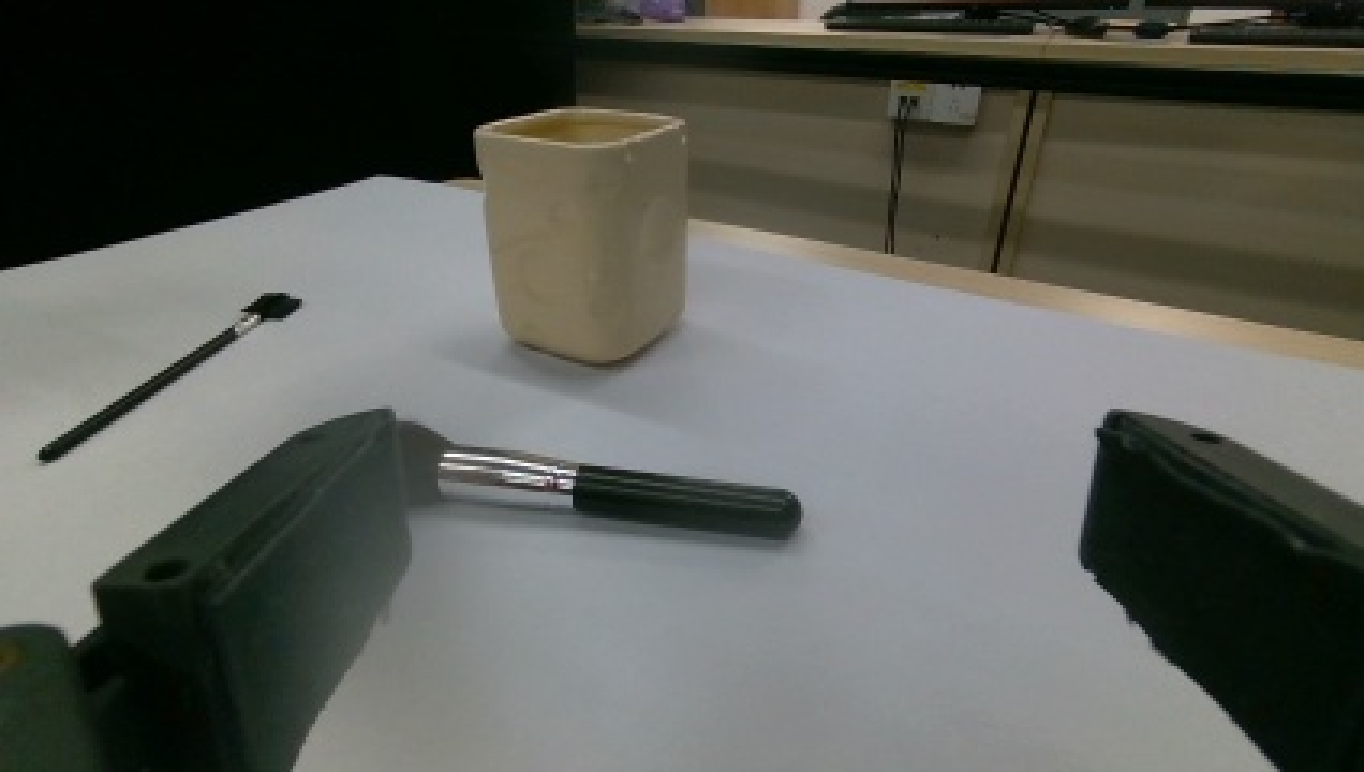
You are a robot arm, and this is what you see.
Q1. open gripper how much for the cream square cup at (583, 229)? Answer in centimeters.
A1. Roughly 9.8 cm.

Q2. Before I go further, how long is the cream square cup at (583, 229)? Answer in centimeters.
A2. It comes to about 13.7 cm.

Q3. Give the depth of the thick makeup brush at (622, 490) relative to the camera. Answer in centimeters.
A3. Looks like 25.0 cm.

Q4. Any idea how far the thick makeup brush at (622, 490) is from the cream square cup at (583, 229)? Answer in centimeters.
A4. My estimate is 12.5 cm.

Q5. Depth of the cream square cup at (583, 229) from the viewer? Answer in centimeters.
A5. Maybe 31.0 cm.

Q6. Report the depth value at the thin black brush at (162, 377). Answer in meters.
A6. That's 0.336 m.

